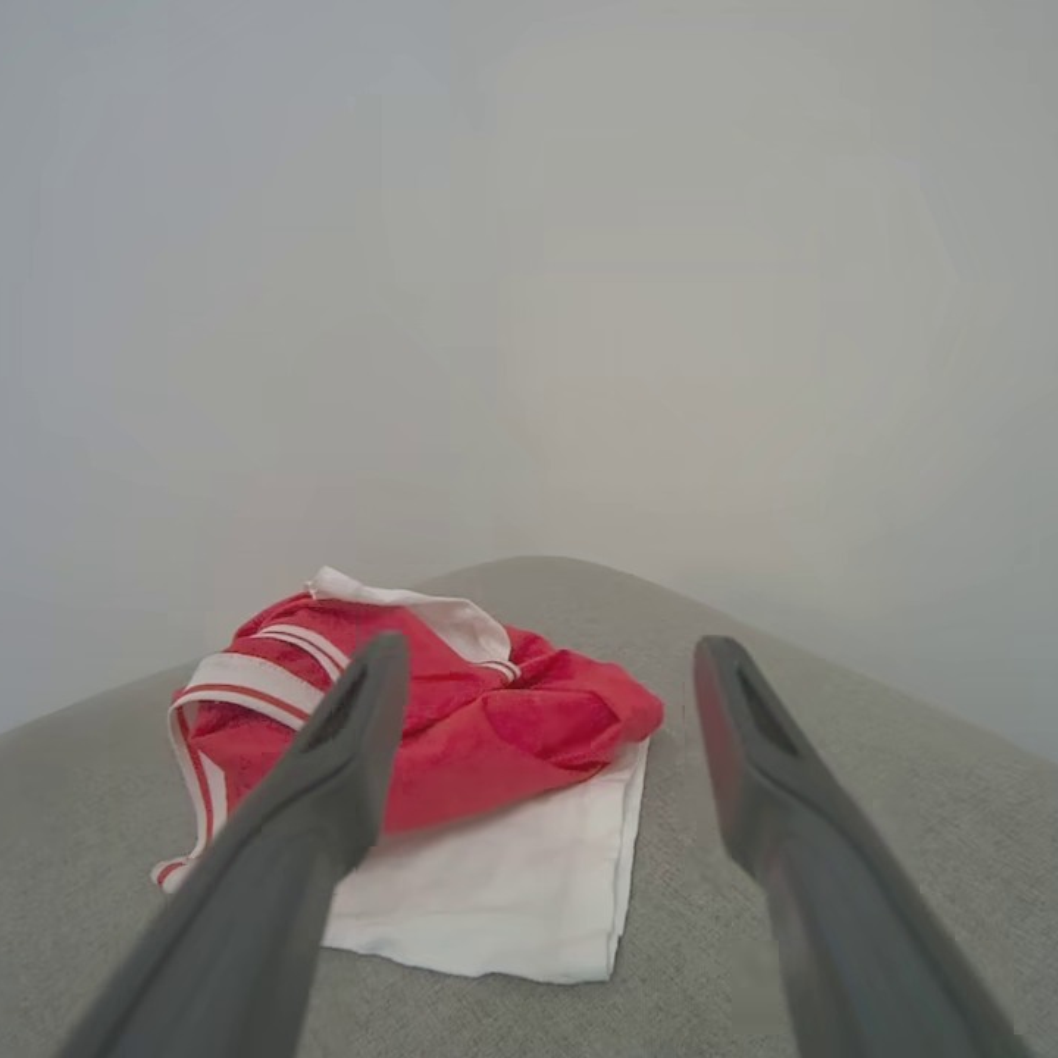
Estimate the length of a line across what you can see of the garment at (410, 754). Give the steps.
Physical size ~ 14.4 cm
Opposite edges: (365, 951), (447, 599)
Size in the image = sqrt((447 - 365)**2 + (951 - 599)**2) = 361 px
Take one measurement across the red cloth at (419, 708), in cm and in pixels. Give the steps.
Physical size ~ 8.7 cm
Opposite edges: (400, 831), (433, 629)
Size in the image = sqrt((433 - 400)**2 + (831 - 629)**2) = 205 px
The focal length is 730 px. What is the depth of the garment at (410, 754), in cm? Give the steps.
Distance from the camera = focal length * physical size / size in the image = 730 * 14.4 / 361 = 29.1 cm
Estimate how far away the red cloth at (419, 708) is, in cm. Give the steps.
Distance from the camera = focal length * physical size / size in the image = 730 * 8.7 / 205 = 31.0 cm
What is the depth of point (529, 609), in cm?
47.1
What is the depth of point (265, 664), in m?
0.29
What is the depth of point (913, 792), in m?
0.30
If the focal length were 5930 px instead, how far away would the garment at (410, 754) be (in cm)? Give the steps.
Distance from the camera = focal length * physical size / size in the image = 5930 * 14.4 / 361 = 236.5 cm
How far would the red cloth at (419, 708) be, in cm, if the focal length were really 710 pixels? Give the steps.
Distance from the camera = focal length * physical size / size in the image = 710 * 8.7 / 205 = 30.1 cm
